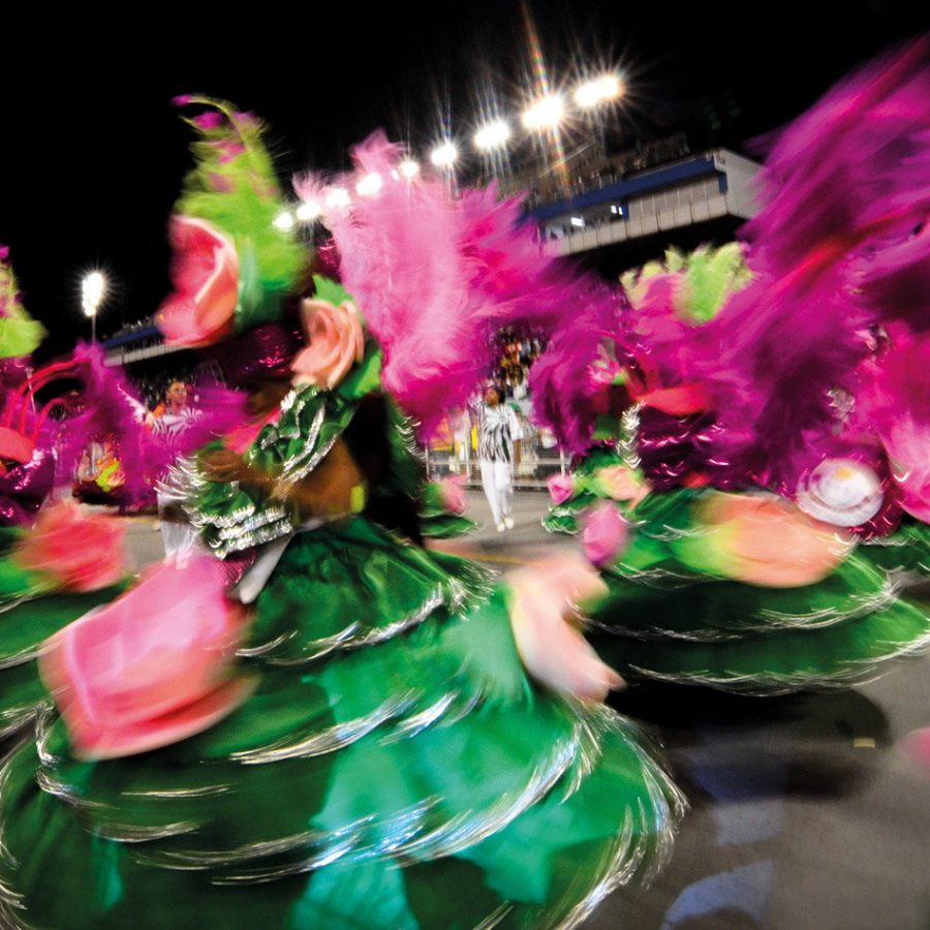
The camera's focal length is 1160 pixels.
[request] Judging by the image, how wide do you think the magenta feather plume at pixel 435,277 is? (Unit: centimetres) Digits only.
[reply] 54
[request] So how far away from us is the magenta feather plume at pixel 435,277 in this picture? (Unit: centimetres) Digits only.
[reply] 330
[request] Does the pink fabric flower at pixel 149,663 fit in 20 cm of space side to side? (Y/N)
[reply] N
